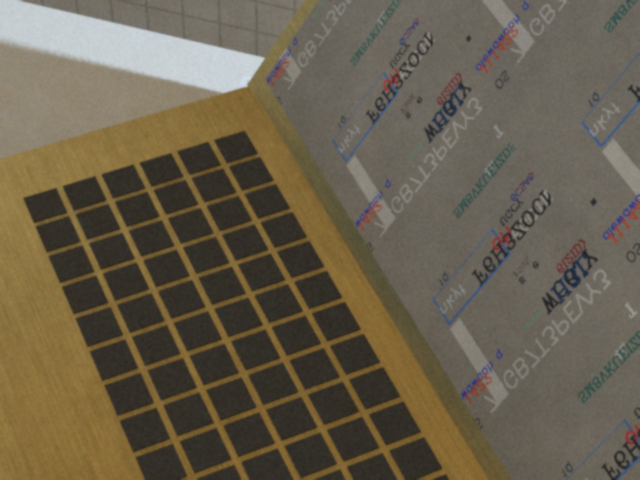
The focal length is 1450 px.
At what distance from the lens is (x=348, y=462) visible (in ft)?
1.912

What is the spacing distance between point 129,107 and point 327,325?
6.90 inches

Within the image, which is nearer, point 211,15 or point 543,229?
point 543,229

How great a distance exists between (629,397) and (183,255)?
21.7 centimetres

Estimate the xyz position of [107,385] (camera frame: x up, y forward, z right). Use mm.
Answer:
(-61, 603, -89)

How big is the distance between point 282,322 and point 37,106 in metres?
0.190

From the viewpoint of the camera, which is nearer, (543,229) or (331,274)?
(543,229)

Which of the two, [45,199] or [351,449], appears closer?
[351,449]

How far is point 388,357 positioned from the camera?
617 millimetres

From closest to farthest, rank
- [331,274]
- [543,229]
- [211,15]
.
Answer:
[543,229], [331,274], [211,15]

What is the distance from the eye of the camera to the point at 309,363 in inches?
24.12

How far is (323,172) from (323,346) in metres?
0.094

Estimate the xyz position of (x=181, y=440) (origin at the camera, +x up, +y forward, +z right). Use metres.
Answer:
(-0.081, 0.586, -0.056)

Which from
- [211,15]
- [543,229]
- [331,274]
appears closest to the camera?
[543,229]

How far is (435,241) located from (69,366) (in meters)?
0.164

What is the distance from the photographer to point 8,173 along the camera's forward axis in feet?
2.229

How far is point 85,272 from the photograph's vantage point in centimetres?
64.1

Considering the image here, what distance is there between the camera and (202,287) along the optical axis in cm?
63.9

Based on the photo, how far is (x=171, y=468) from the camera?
57.8 cm

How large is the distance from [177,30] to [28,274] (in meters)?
0.535

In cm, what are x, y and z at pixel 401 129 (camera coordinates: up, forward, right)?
(4.9, 63.8, 3.6)

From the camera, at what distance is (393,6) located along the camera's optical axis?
651 mm

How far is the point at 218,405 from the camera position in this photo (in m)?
0.598
